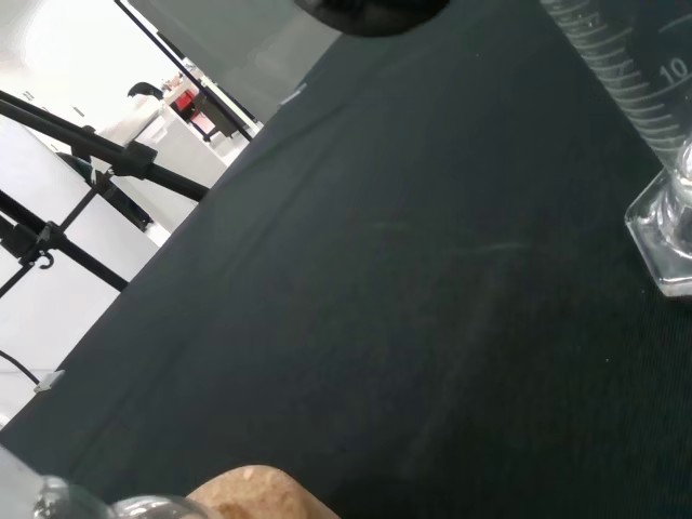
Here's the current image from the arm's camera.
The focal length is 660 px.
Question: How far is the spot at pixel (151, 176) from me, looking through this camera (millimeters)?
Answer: 732 millimeters.

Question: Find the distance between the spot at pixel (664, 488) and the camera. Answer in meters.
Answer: 0.120 meters.

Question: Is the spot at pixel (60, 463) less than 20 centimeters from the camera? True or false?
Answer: False.

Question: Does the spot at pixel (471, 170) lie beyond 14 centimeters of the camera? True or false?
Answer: True.

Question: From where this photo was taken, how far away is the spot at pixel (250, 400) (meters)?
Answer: 0.267 meters.

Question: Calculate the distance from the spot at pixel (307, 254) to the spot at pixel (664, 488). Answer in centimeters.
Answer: 24.2 centimeters.

